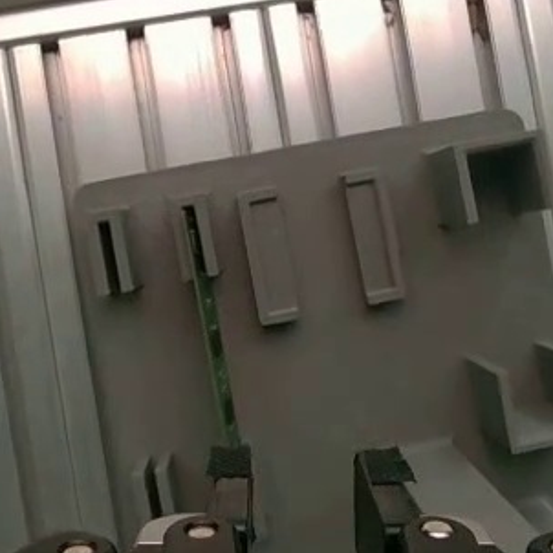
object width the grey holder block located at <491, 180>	4.5 centimetres
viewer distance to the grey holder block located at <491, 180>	32.7 centimetres
